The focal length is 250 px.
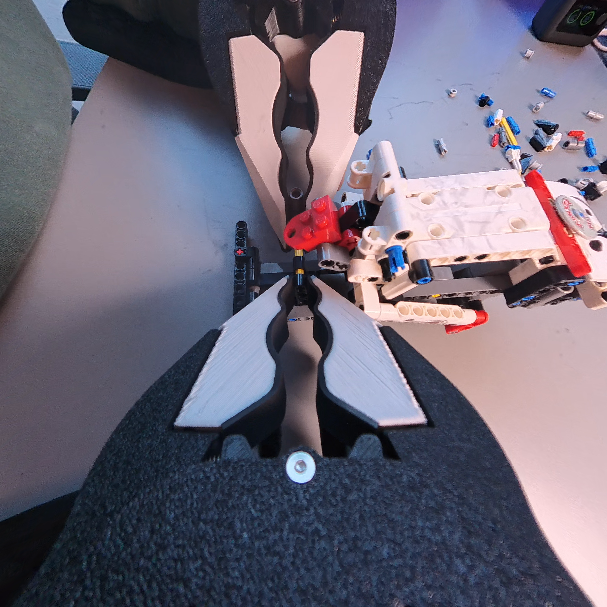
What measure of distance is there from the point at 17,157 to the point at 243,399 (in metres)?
0.224

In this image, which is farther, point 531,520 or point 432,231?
point 432,231

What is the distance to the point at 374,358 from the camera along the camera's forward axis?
8.2 centimetres

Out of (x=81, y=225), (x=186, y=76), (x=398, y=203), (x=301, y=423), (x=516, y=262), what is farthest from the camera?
(x=186, y=76)

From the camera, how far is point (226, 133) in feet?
0.727

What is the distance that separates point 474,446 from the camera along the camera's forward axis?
0.060 m

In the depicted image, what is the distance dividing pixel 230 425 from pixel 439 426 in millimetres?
52

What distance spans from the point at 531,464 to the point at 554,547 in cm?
3.8

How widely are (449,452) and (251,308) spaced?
0.080 m

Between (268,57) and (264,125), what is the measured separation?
0.029 metres

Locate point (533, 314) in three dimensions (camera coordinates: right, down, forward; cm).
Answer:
(16.9, 0.8, 18.7)

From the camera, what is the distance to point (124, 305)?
0.160 meters

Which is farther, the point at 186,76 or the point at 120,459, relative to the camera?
the point at 186,76

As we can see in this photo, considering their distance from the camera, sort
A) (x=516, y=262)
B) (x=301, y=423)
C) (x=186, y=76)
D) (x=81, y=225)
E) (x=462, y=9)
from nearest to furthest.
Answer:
(x=516, y=262) < (x=301, y=423) < (x=81, y=225) < (x=186, y=76) < (x=462, y=9)

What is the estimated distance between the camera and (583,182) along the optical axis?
0.235m

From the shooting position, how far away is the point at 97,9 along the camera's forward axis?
23.0 cm

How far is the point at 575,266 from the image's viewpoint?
0.101 m

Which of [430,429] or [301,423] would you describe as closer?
[430,429]

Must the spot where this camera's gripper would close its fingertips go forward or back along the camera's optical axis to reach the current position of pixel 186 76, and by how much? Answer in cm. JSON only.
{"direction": "forward", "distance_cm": 8.1}

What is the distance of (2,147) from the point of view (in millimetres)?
156

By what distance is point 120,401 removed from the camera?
0.141 metres

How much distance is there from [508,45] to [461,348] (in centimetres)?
42.1

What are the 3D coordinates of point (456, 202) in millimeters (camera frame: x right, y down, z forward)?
(62, -41, 104)

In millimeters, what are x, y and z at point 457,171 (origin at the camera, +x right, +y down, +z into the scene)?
(141, -121, 234)

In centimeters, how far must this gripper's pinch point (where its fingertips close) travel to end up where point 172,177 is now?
14.0

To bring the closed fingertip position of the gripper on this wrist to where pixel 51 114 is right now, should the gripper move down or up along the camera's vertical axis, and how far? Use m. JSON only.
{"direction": "up", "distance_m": 0.124}

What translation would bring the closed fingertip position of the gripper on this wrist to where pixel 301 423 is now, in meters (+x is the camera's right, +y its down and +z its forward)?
(-0.001, 0.083, -0.007)
